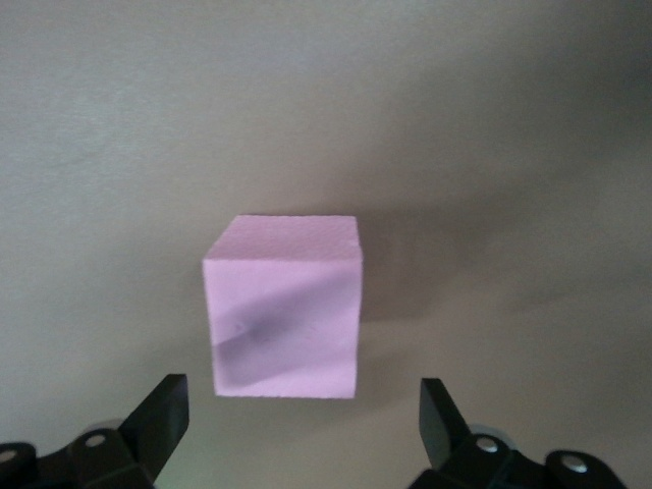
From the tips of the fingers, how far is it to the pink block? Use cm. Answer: 4.4
